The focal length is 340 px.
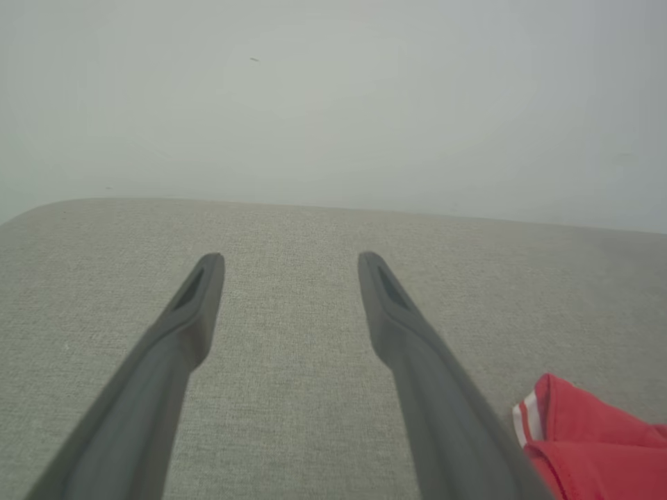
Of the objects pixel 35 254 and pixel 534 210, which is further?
pixel 534 210

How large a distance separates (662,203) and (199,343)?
0.900 metres

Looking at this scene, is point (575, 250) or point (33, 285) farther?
point (575, 250)

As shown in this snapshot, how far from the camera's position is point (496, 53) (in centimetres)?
51.5

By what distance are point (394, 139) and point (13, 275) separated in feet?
1.755

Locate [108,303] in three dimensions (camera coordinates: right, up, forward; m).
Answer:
(-0.181, -0.043, 0.257)

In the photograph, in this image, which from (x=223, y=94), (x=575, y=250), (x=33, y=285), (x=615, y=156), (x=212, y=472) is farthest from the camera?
(x=615, y=156)

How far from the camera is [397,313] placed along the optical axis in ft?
0.266

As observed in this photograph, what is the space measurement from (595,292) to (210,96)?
559 mm

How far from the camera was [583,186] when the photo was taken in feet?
2.116

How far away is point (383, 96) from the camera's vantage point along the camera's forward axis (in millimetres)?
535

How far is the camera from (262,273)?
0.308 meters

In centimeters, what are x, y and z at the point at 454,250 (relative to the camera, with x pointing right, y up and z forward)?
(13.0, 0.1, 37.9)

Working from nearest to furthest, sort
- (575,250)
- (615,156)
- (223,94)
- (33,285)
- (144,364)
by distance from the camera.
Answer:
(144,364) → (33,285) → (575,250) → (223,94) → (615,156)

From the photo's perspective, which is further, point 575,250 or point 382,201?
point 382,201

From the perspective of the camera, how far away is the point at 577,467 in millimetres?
164

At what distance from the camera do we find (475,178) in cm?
62.0

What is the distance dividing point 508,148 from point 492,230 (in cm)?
24.2

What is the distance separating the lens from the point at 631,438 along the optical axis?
0.620 ft

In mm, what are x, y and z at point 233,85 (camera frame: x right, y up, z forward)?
(-157, 260, 510)

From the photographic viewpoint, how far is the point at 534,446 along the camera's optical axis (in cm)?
17.6

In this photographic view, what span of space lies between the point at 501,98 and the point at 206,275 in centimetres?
60.6

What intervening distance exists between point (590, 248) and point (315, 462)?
0.409 metres
